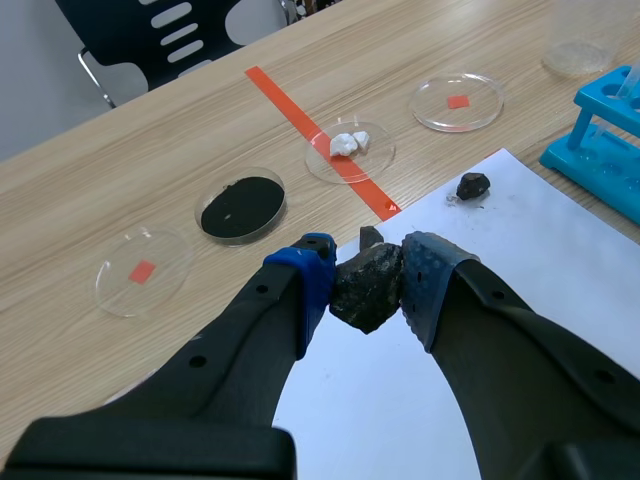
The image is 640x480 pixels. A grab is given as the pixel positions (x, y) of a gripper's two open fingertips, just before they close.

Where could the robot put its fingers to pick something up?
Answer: [[462, 219], [467, 164]]

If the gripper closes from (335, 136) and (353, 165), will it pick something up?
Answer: Yes

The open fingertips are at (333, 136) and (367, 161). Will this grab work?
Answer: Yes

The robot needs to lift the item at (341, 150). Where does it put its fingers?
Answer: [[309, 162], [391, 132]]

